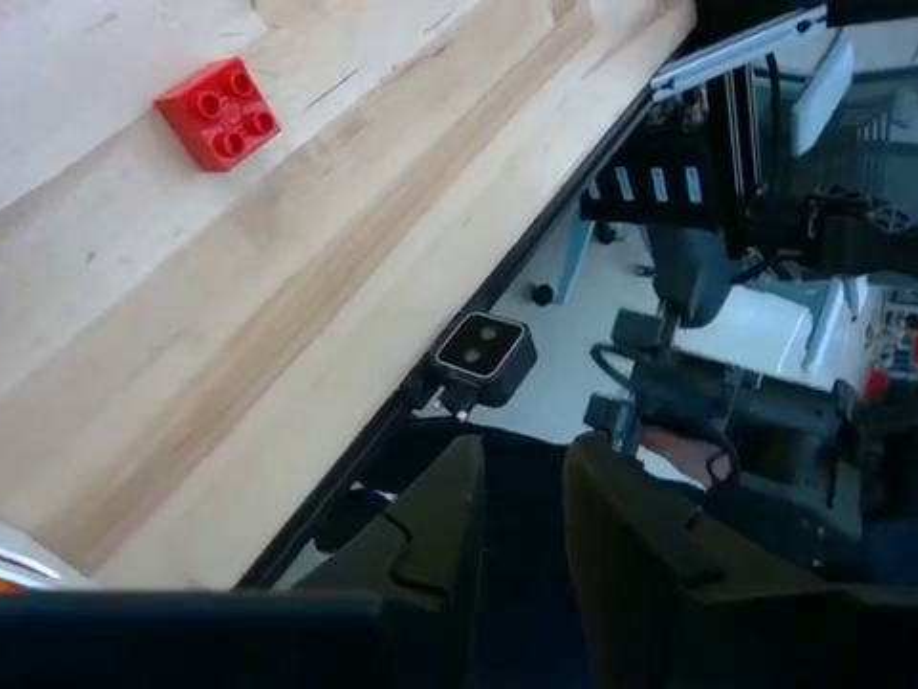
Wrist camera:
object width the red block seen at <215, 108> ... 3.6 cm.
viewer distance to the red block seen at <215, 108> ... 23.3 cm.
